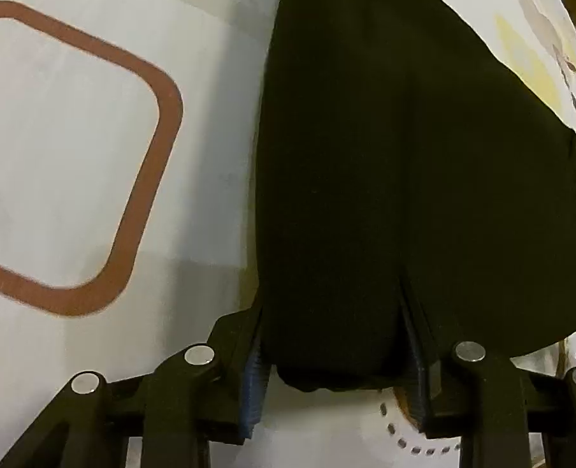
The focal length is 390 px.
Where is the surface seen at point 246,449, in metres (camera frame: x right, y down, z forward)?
(-0.016, 0.077, 0.124)

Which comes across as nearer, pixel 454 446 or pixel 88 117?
pixel 88 117

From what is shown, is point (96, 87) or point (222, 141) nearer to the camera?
point (96, 87)

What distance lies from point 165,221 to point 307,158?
5.5 cm

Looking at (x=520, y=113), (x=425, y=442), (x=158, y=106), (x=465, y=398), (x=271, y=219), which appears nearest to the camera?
(x=465, y=398)

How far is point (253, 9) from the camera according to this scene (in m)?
0.172

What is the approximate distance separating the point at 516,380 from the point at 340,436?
0.098 meters

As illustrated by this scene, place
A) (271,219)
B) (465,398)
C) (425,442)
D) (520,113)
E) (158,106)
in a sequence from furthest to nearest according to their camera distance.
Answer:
(520,113), (425,442), (158,106), (271,219), (465,398)

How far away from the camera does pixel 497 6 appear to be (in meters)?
0.415

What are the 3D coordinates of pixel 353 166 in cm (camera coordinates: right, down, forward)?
(1.9, -1.9, 11.1)

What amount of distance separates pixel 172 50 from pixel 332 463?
7.07 inches

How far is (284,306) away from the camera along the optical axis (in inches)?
3.75

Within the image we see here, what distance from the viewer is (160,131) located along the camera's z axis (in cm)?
13.4

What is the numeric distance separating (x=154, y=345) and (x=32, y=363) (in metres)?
0.041

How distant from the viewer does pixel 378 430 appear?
0.154 m

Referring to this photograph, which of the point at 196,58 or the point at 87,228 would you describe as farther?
the point at 196,58

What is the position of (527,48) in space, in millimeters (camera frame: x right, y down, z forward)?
(344, -261, 437)

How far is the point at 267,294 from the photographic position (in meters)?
0.097

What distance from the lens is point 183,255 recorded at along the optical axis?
13.0 cm

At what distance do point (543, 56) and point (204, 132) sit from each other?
0.613 meters

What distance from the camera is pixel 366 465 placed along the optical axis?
0.147 m

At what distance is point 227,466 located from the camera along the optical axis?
11.9cm

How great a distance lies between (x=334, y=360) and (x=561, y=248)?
0.196 meters
